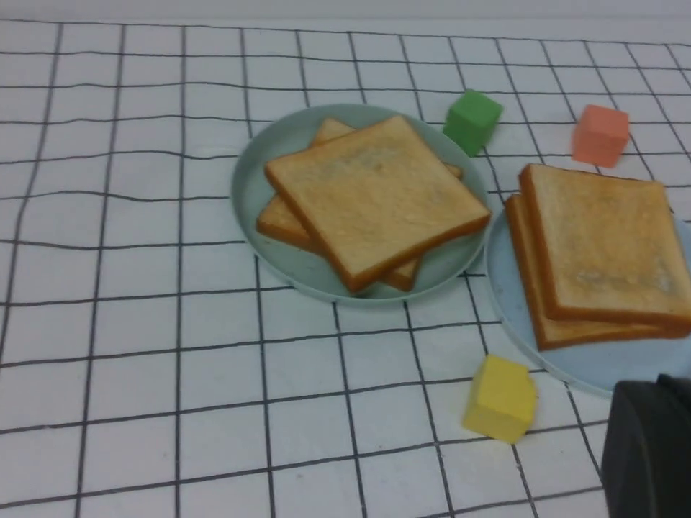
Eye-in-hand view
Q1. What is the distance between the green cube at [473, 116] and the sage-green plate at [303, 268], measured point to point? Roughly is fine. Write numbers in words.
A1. Nineteen centimetres.

